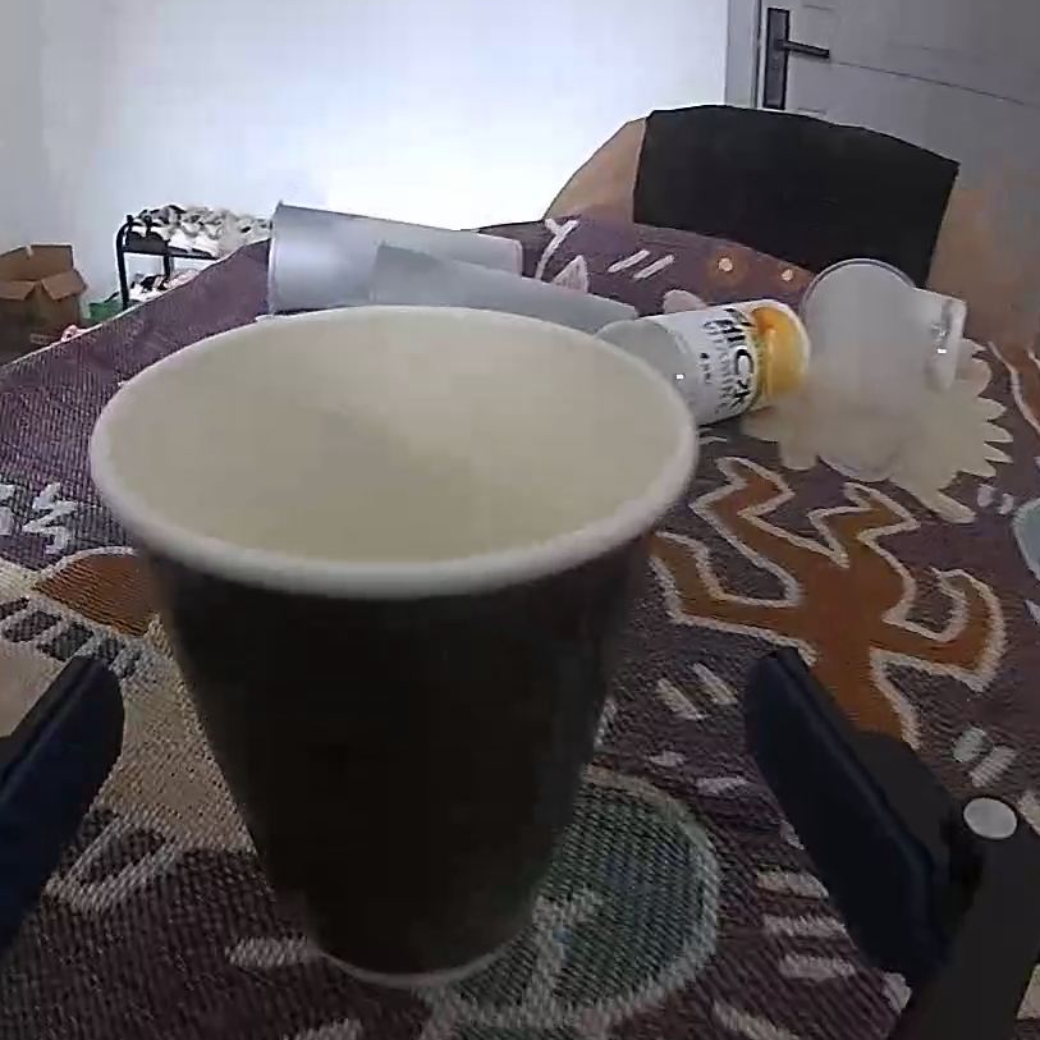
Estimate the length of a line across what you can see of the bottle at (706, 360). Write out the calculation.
True size ≈ 5.9 cm
Opposite edges: (698, 308), (717, 420)
Size in the image = √((717 - 698)² + (420 - 308)²) = 114 px
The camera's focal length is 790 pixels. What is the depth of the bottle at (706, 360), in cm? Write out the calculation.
Depth = focal length · true size / size in the image = 790 · 5.9 / 114 = 40.9 cm
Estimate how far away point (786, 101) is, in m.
1.527
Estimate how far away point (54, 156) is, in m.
2.453
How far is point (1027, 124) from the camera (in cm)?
128.8
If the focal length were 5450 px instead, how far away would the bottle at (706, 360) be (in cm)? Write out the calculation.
Depth = focal length · true size / size in the image = 5450 · 5.9 / 114 = 282.1 cm
